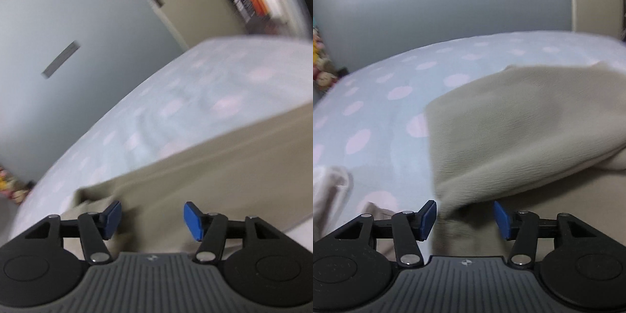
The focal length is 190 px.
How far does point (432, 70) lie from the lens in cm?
51.4

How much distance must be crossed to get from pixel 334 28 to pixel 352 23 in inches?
7.67

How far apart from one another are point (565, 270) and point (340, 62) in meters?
1.929

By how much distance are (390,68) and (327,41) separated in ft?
4.084

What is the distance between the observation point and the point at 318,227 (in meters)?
0.195

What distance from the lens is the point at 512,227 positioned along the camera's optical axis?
9.5 centimetres

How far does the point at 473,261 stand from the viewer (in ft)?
0.202

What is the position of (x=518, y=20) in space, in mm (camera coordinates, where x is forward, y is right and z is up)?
(1227, 409, 1131)

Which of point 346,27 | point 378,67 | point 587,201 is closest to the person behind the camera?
point 587,201

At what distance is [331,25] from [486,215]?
1850 millimetres

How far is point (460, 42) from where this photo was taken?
73.2 centimetres

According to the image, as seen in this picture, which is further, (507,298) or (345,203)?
(345,203)

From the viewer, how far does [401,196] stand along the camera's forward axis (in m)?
0.234

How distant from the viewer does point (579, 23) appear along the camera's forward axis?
1154 millimetres

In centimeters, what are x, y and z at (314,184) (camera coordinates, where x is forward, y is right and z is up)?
(21.6, -24.0, -4.2)

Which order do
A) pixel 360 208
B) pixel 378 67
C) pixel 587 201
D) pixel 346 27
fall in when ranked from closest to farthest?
pixel 587 201 < pixel 360 208 < pixel 378 67 < pixel 346 27

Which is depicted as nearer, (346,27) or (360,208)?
(360,208)

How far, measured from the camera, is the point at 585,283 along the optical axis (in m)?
0.042

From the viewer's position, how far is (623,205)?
172 millimetres

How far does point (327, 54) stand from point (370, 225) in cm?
184.6

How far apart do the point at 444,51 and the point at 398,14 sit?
3.137ft

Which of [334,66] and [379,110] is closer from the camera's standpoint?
[379,110]

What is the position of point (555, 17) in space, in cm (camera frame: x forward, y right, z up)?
(118.2, 75.6, 121.9)
